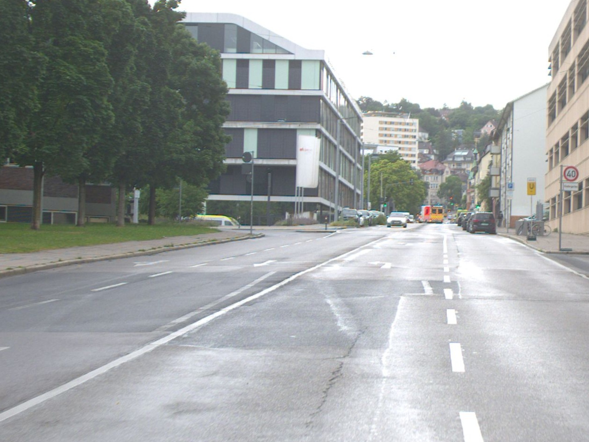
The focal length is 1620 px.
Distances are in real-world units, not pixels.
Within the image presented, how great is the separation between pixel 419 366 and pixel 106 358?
10.2 ft

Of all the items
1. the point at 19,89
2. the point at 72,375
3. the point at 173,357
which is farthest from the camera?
the point at 19,89

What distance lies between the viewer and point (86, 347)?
672 inches

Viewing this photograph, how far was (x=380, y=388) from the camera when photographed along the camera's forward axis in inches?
532

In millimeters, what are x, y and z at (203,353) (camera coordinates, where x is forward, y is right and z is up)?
(16552, -933, -1345)

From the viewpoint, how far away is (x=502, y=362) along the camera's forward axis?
15932 millimetres

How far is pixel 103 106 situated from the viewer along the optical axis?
67.6 m

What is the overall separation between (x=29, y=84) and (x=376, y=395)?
45980 millimetres

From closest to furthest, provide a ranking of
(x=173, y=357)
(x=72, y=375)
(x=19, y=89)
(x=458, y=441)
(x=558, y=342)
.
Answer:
(x=458, y=441) < (x=72, y=375) < (x=173, y=357) < (x=558, y=342) < (x=19, y=89)

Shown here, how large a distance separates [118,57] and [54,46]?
9.96 ft

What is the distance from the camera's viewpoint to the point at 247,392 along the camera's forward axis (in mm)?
13436

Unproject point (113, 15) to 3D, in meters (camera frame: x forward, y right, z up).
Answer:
(69.03, -7.70, 8.68)

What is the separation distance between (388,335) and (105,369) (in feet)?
15.8

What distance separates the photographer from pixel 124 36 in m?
70.3

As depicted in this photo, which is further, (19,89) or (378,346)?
(19,89)

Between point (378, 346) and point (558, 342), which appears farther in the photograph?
point (558, 342)

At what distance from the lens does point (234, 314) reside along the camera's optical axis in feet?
72.7

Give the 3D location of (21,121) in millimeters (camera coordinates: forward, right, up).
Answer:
(57284, -9658, 3476)

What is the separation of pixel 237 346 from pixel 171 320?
3.78 metres

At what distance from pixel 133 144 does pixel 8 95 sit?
21812mm

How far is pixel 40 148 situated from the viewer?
66.9 meters

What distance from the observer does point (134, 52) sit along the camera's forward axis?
77378 mm

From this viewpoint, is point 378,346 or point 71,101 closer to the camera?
point 378,346
